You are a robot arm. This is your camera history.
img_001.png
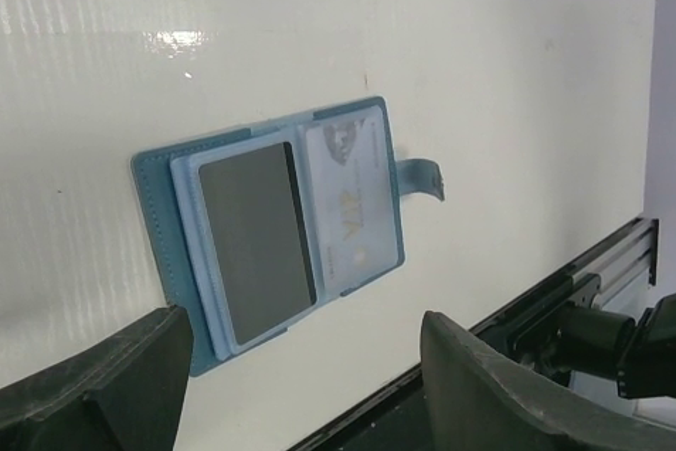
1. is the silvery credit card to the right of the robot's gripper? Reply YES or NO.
YES
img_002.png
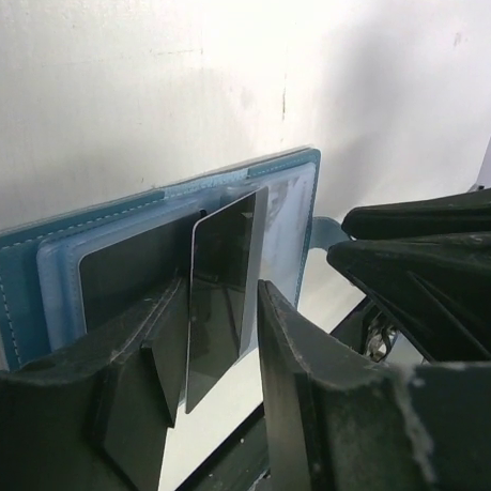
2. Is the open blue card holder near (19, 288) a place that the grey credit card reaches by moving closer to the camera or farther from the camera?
closer
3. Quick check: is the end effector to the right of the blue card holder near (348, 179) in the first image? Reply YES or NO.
NO
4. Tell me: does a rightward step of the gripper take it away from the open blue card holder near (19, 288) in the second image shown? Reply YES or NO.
YES
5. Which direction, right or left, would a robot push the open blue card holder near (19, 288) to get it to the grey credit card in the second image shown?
right
